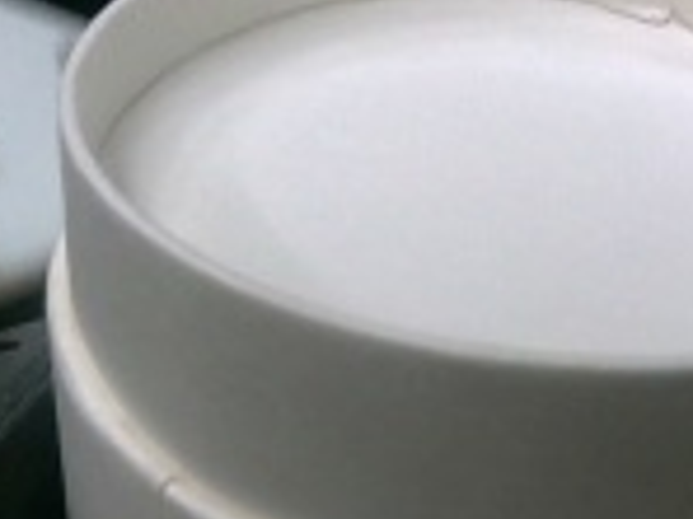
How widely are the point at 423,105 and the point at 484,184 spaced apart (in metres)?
0.010

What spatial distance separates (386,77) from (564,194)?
0.061ft

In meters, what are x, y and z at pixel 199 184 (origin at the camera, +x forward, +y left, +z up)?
(0.071, 0.010, 0.005)

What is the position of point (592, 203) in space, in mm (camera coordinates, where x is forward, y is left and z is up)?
(70, -17, 4)

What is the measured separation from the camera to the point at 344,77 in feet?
0.267

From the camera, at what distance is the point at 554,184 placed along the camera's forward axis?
7.2 cm

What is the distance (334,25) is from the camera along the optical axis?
0.285ft

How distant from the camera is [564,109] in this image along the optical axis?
0.258 ft

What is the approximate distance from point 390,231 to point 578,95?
23 mm

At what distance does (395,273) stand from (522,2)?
0.123 ft

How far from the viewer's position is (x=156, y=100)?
78 millimetres

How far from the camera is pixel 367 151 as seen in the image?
0.243 feet

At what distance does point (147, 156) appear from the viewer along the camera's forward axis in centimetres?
7.2

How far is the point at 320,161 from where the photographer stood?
0.073m

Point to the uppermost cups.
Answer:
(545, 353)
